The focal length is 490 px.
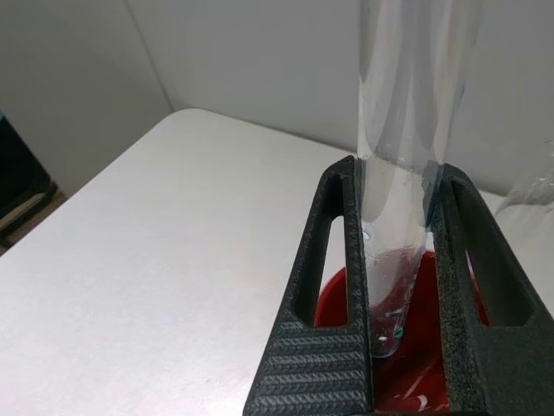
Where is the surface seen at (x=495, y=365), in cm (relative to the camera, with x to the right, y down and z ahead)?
(3.3, 2.4, 7.1)

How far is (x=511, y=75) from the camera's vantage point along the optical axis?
0.965 ft

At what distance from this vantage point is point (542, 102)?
295 millimetres

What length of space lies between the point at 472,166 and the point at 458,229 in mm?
285

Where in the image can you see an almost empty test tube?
[414,96]

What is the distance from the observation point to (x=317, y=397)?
0.236 feet

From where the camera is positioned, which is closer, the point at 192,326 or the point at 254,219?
the point at 192,326

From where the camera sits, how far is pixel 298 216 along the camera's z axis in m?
0.39

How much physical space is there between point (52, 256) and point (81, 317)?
0.07m

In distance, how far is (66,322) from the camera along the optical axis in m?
0.37

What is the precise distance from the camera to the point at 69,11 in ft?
1.72

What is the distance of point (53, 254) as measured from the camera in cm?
41.5

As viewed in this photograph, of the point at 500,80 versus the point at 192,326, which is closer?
the point at 500,80

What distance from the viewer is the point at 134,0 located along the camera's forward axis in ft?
1.49

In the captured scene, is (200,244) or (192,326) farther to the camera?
(200,244)

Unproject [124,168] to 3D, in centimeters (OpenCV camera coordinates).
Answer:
(-13.6, -3.6, 47.3)

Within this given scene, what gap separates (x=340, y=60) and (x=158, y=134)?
21.4cm

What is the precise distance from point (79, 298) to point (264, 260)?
13.4cm
